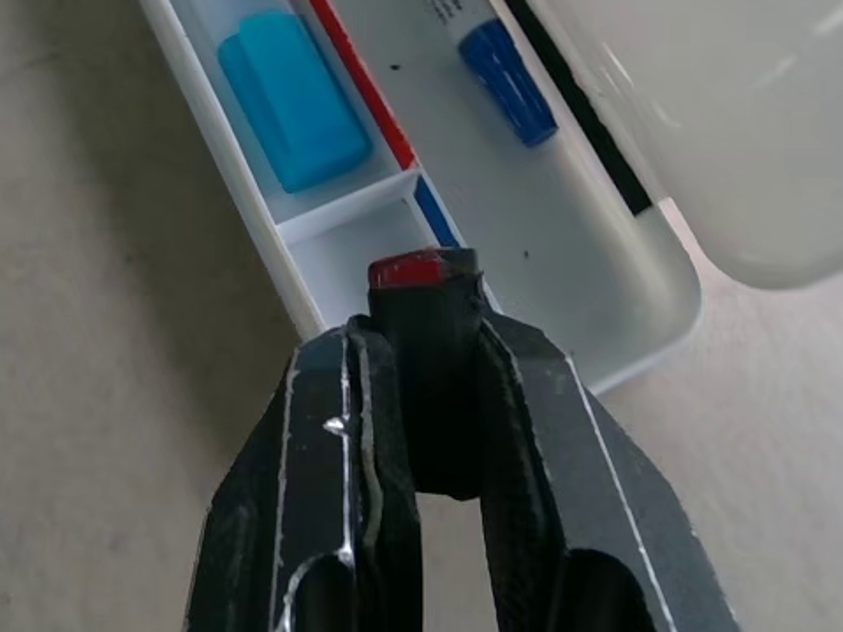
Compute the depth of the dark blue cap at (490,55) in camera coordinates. About 16.7 cm
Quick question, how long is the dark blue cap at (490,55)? About 3.1 cm
